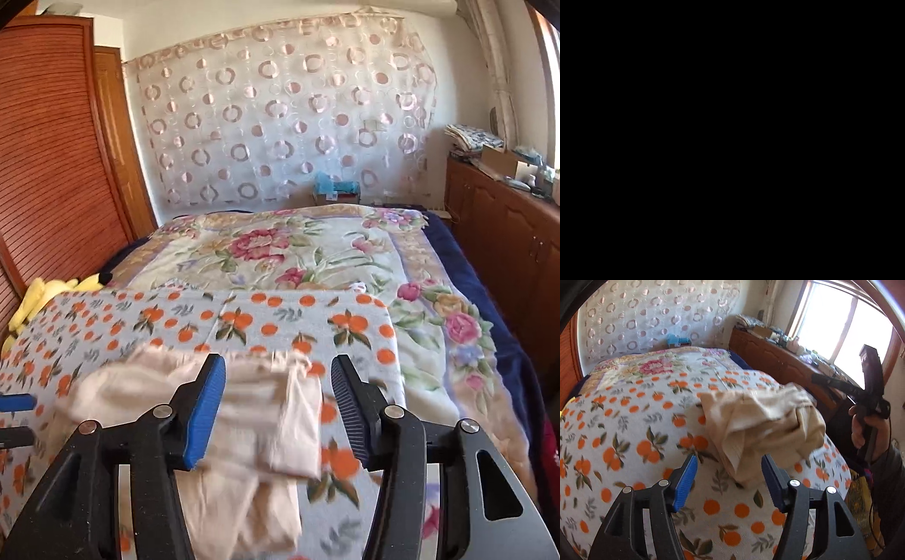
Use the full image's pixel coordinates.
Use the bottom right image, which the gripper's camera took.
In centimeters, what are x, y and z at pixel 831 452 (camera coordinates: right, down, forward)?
(26.3, 7.1, 26.4)

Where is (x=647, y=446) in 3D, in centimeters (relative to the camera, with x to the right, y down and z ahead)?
(-11.9, 3.1, 16.4)

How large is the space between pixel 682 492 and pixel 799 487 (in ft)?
0.24

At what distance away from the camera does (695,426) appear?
0.21 m

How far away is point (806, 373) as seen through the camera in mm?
1111

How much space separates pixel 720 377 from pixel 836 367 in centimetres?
158.4

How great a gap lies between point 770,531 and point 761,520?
22 millimetres

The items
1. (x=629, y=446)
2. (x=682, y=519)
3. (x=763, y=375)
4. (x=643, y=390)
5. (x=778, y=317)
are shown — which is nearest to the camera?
(x=682, y=519)

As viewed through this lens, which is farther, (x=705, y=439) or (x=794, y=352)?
(x=794, y=352)

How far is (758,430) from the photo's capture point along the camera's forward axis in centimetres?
16.2

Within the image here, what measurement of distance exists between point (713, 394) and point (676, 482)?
0.600ft

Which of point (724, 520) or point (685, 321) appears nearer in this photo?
point (724, 520)

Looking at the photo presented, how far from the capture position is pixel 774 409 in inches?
7.04

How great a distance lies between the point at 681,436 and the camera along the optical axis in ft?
0.63

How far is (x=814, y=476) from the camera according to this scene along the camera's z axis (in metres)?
0.20

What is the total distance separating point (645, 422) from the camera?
189 mm

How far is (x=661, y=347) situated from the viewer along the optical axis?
146.2cm

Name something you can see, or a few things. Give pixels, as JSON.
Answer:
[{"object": "cream garment", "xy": [760, 422]}]
